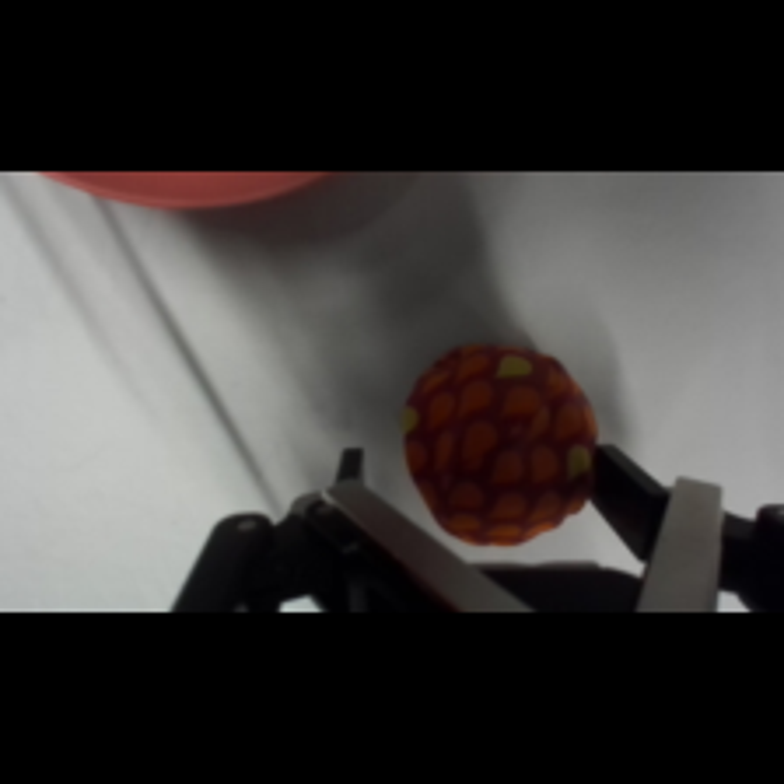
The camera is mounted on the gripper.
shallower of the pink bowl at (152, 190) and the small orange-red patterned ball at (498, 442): pink bowl
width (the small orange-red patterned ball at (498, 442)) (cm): 6.1
